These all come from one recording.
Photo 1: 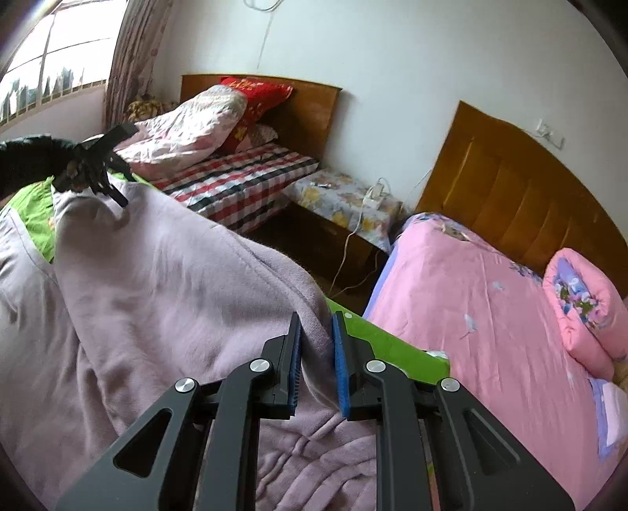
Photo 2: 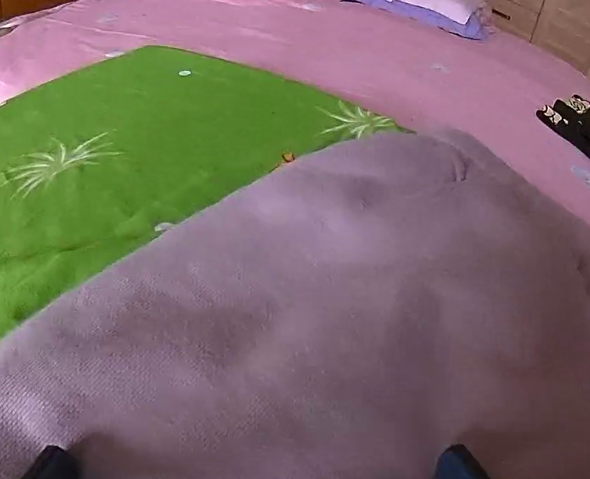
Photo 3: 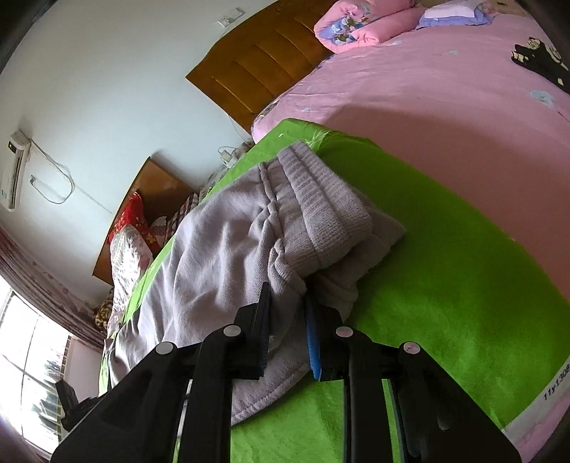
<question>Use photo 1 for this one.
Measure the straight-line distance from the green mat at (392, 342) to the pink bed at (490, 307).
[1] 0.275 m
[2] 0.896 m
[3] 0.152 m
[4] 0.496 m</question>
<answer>[4] 0.496 m</answer>
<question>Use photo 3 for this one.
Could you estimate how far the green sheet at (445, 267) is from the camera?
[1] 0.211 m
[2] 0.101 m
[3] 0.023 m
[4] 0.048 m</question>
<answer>[2] 0.101 m</answer>
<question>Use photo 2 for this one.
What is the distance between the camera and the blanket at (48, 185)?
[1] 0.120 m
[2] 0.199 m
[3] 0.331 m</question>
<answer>[2] 0.199 m</answer>
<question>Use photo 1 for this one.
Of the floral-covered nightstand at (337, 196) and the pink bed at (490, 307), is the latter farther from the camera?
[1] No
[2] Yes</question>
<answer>[1] No</answer>
